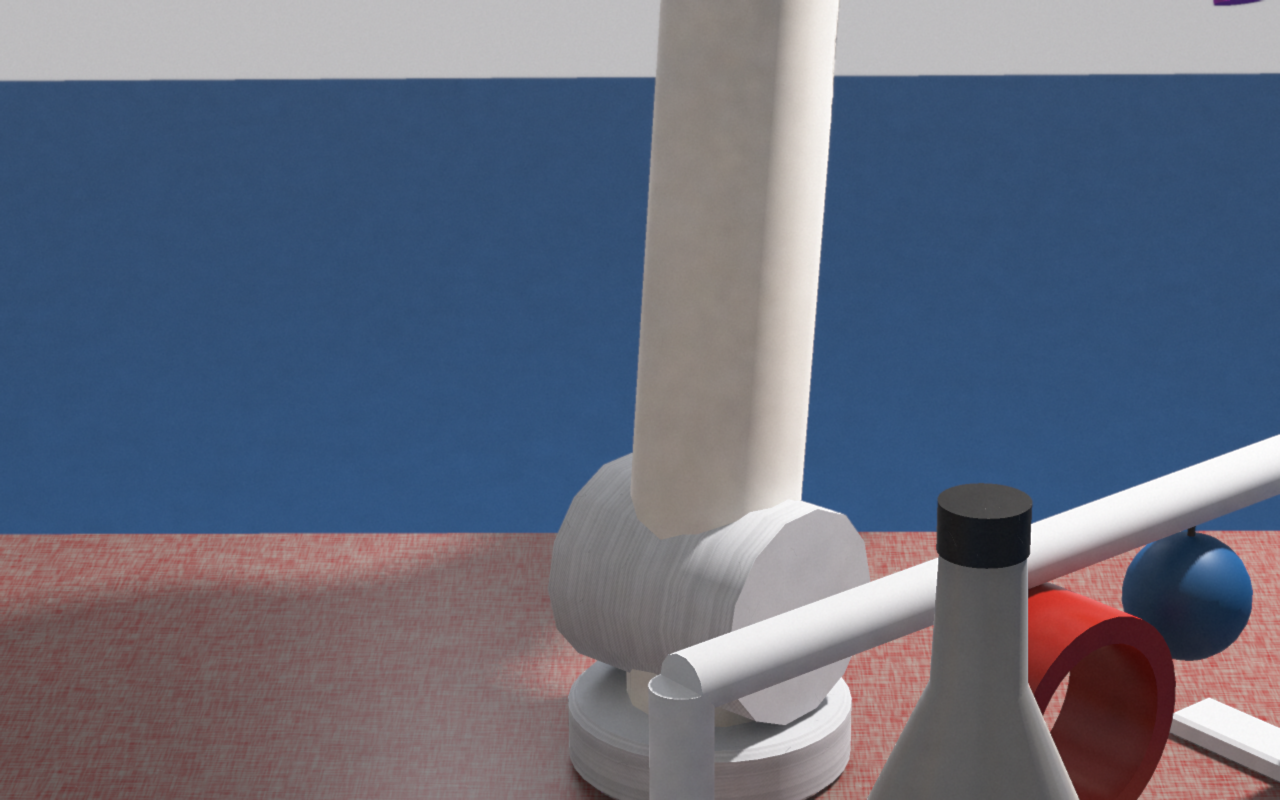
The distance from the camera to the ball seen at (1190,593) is 1.2 m.
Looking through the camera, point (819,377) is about 3.9 m away.
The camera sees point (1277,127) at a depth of 5.1 m.
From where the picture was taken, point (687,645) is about 1.3 m away.
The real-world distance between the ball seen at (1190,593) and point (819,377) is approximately 2.6 m.
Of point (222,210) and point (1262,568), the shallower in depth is point (1262,568).
